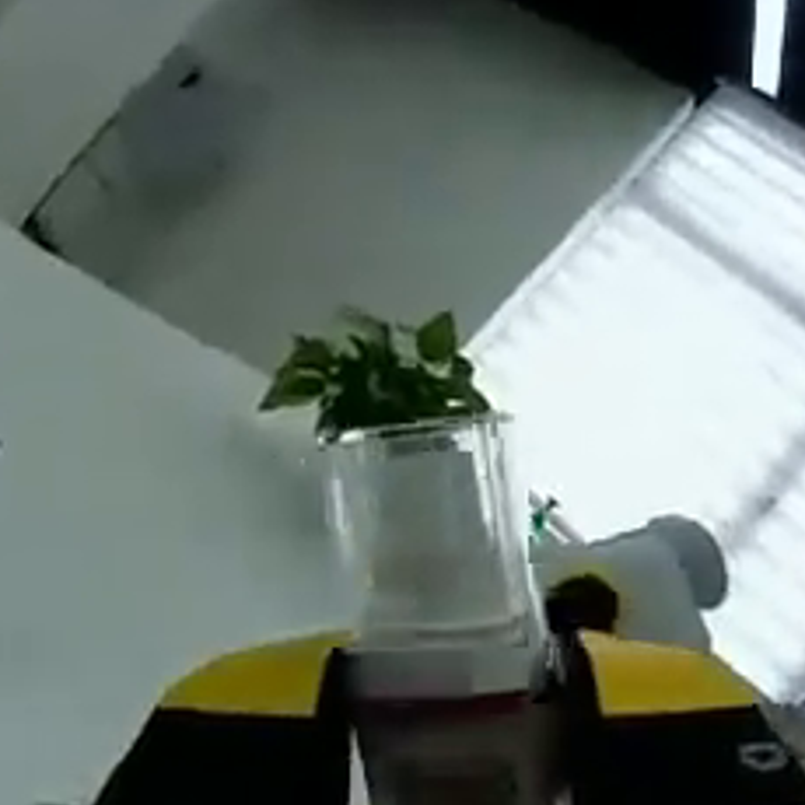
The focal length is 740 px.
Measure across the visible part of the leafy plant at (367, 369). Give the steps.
Real size ≈ 31.9 cm
Edges: (271, 386), (461, 353)
Size in pixels = √((461 − 271)² + (386 − 353)²) = 193 px
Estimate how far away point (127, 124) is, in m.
3.472
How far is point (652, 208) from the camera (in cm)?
276.2
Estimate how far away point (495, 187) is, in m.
2.899
